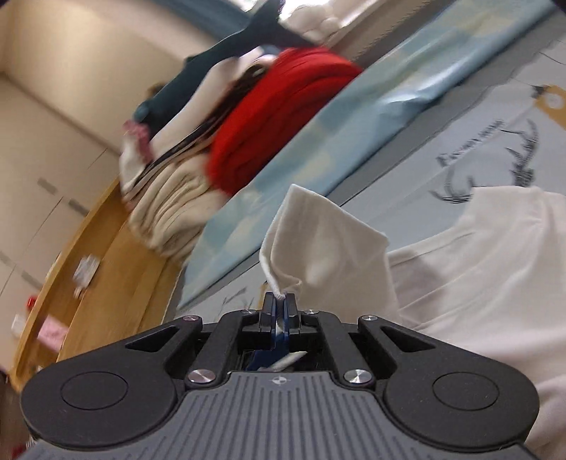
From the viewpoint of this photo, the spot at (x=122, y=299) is 1.073 m away.
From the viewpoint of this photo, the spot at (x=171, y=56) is 0.989 m away.
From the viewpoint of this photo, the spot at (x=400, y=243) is 0.332 m away.
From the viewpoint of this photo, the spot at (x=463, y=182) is 0.282 m away.
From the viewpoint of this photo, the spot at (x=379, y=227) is 0.384 m away.
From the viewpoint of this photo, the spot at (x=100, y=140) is 1.370 m away.
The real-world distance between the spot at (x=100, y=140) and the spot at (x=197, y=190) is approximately 1.078 m.
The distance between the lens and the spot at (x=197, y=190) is 0.946 m.
